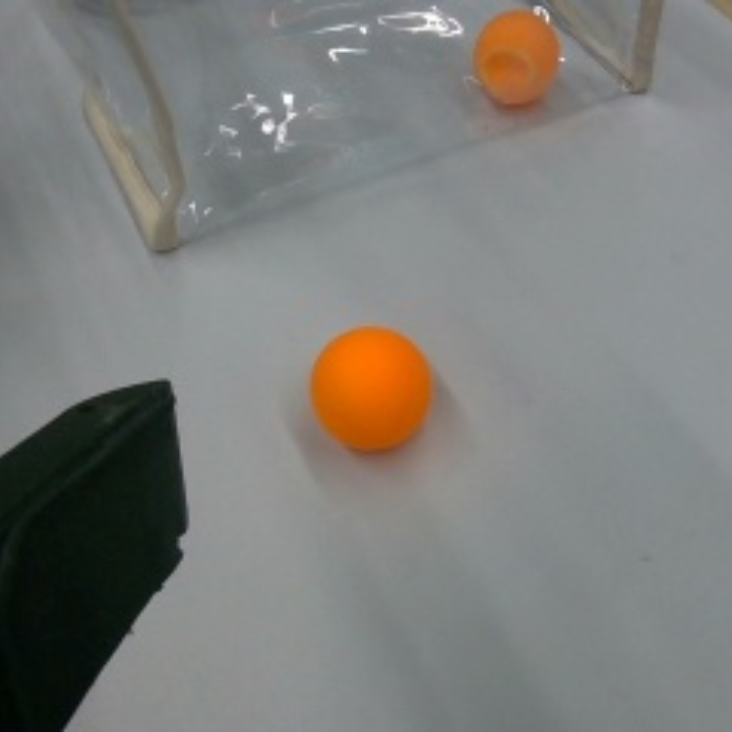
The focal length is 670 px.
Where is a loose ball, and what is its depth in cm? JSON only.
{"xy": [370, 385], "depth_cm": 20.1}
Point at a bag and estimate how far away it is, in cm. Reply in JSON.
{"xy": [306, 93], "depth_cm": 32.2}
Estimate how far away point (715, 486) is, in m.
0.22
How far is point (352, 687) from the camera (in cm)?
18.9
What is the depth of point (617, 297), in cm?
26.4
